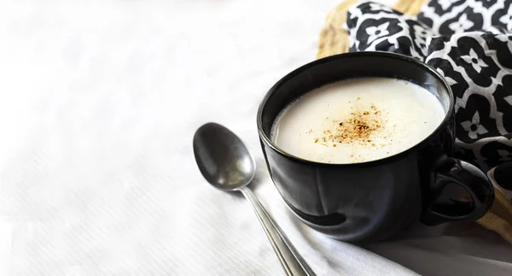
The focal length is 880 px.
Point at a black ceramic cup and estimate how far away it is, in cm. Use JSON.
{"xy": [381, 179], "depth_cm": 42.1}
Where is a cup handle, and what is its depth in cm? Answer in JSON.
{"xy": [463, 181], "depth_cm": 42.4}
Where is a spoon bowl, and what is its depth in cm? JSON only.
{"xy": [223, 157], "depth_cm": 55.0}
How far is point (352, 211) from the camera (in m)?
0.438
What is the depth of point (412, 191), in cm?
43.3
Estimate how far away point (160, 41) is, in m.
0.743
